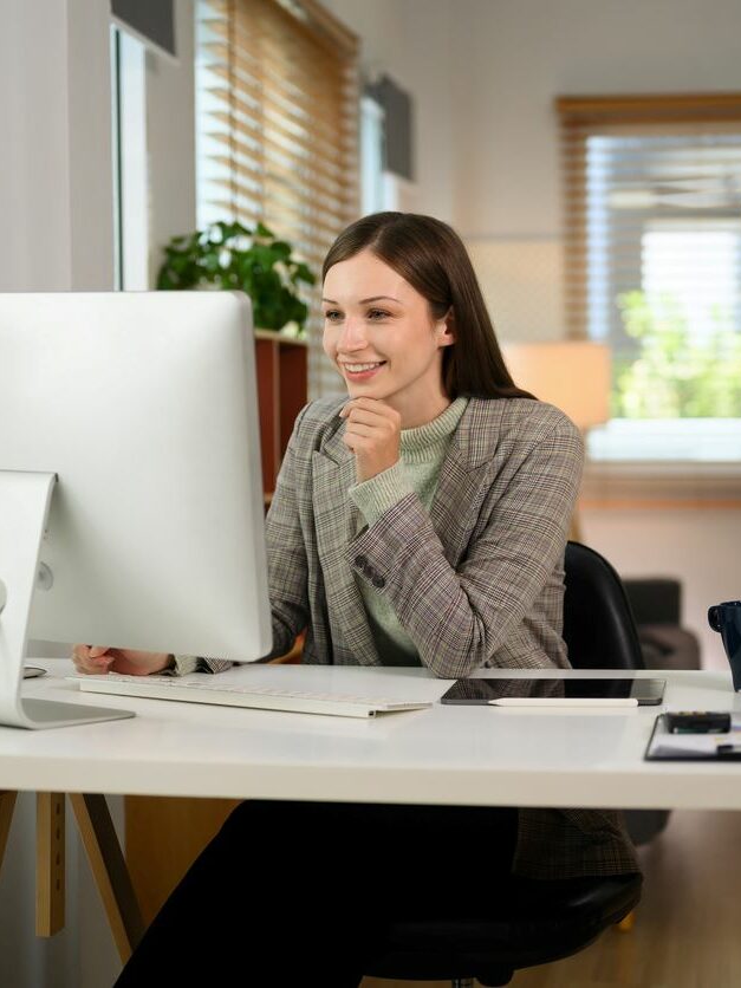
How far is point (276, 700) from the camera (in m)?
1.51
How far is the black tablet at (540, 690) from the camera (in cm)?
152.9
